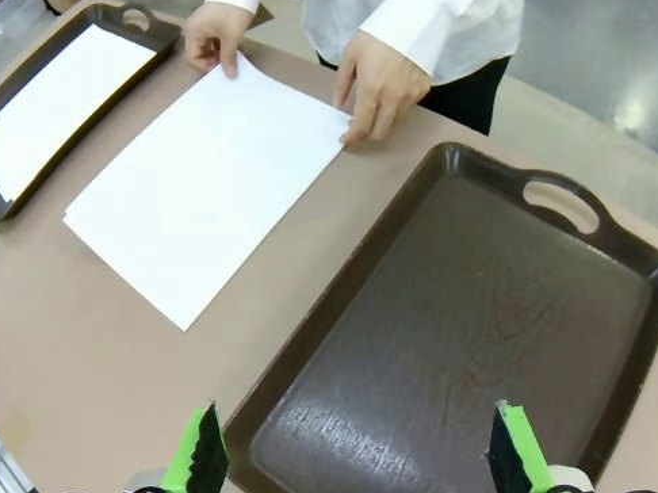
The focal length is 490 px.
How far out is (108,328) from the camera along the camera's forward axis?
0.514 m

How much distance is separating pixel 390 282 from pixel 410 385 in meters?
0.098

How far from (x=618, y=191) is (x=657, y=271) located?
1049 millimetres

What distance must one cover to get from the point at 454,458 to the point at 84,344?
41.4 cm

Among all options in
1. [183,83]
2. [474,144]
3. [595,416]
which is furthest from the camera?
[183,83]

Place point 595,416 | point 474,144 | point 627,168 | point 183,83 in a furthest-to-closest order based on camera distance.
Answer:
point 627,168
point 183,83
point 474,144
point 595,416

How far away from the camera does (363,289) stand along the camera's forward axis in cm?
45.8

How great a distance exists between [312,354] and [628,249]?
0.312 metres

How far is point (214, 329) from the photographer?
48.0 centimetres

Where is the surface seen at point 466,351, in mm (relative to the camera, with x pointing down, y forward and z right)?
(89, 406, 118)

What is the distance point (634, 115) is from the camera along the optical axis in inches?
53.46

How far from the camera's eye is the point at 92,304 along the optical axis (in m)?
0.533

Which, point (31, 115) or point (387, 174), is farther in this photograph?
point (31, 115)

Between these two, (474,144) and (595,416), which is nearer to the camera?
(595,416)

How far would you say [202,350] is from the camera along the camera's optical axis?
1.553ft

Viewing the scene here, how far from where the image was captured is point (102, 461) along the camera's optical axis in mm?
447

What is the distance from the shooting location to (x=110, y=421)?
0.464 m

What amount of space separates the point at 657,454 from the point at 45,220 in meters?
0.761

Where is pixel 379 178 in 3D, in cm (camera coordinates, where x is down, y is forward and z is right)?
(-7.1, 50.7, 5.2)

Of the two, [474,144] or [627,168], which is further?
[627,168]

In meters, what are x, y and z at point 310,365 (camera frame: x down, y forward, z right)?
(0.107, 0.439, -0.017)

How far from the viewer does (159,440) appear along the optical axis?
0.443 m

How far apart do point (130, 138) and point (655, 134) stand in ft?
4.908
